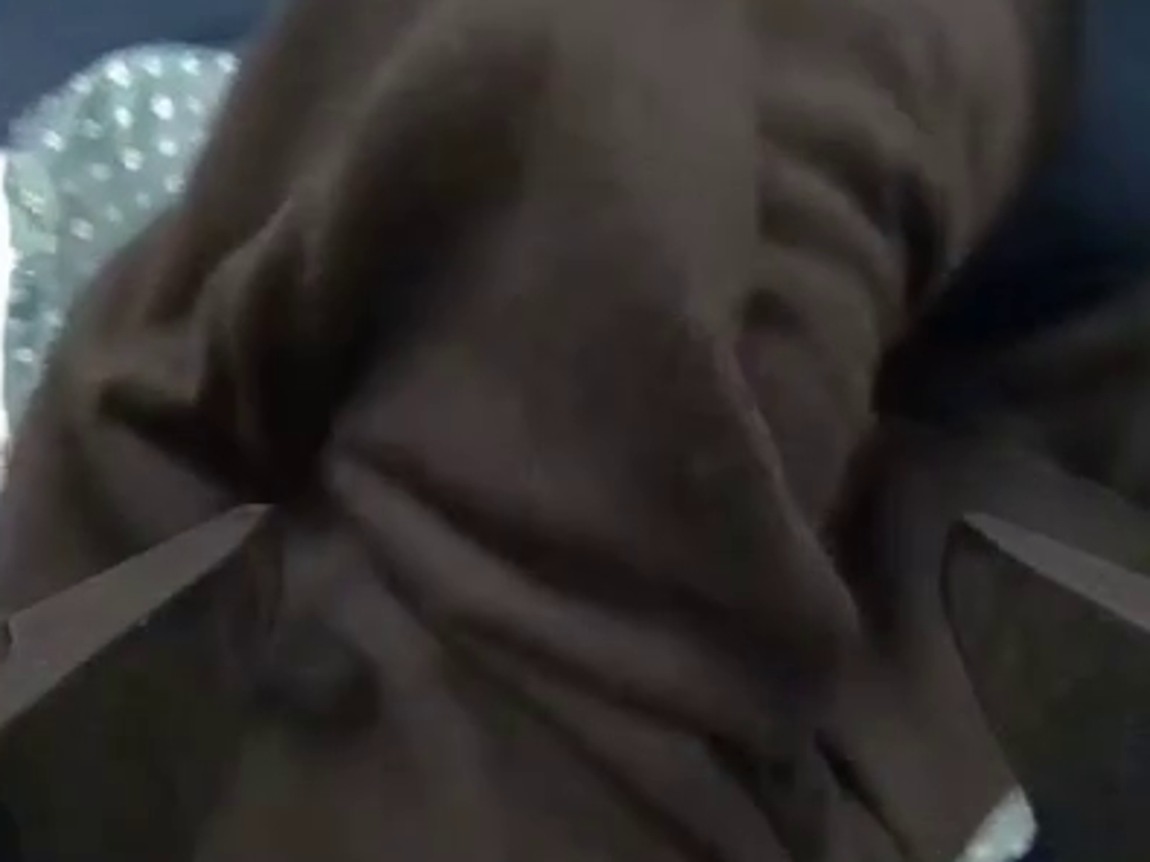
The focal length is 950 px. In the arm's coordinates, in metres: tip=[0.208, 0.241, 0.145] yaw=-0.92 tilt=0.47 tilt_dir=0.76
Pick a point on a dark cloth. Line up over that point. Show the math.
Dark cloth: pixel (607, 374)
Spot straight below the gripper: (615, 571)
Offset right in the picture ~ -0.001 m
Offset up in the picture ~ 0.020 m
Picture right, in the arm's axes = (cos(yaw), sin(yaw)) = (cos(-0.92), sin(-0.92)) = (0.606, -0.796)
Picture up, in the arm's axes = (-sin(yaw), cos(yaw)) = (0.796, 0.606)
Move = offset right * picture right + offset up * picture up = -0.001 * (0.606, -0.796) + 0.020 * (0.796, 0.606) = (0.015, 0.013) m
Target = tip + move = (0.208, 0.241) + (0.015, 0.013) = (0.223, 0.254) m
Length of the move = sqrt(0.015**2 + 0.013**2) = 0.01985 m
Lined up before the move (within 0.02 m)? 0.01985 < 0.02, so yes
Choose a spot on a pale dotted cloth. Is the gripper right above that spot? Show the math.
Pale dotted cloth: pixel (103, 123)
Spot straight below the gripper: (615, 571)
Offset right in the picture ~ -0.086 m
Offset up in the picture ~ 0.075 m
Picture right, in the arm's axes = (cos(yaw), sin(yaw)) = (cos(-0.92), sin(-0.92)) = (0.606, -0.796)
Picture up, in the arm's axes = (-sin(yaw), cos(yaw)) = (0.796, 0.606)
Move = offset right * picture right + offset up * picture up = -0.086 * (0.606, -0.796) + 0.075 * (0.796, 0.606) = (0.008, 0.114) m
Target = tip + move = (0.208, 0.241) + (0.008, 0.114) = (0.216, 0.355) m
Length of the move = sqrt(0.008**2 + 0.114**2) = 0.114 m
Lined up (within 0.02 m)? 0.114 >= 0.02, so no
